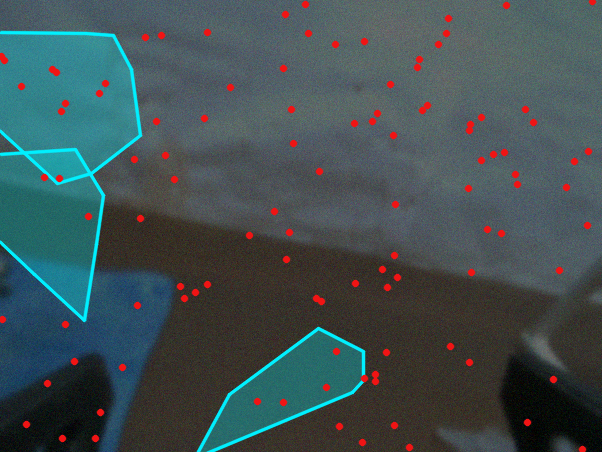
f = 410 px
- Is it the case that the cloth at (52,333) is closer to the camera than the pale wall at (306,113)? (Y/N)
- Y.
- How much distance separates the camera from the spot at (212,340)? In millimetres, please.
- 412 mm.
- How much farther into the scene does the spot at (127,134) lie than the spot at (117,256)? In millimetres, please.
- 88 mm.
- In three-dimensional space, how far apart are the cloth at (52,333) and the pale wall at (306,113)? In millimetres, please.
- 418 mm.
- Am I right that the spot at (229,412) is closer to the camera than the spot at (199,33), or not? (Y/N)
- Y.
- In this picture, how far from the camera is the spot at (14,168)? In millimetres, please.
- 594 mm.
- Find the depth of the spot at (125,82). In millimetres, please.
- 562 mm.
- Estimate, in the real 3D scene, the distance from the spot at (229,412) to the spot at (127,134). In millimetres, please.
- 425 mm.
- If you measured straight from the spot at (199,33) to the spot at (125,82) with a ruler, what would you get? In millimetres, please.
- 124 mm.
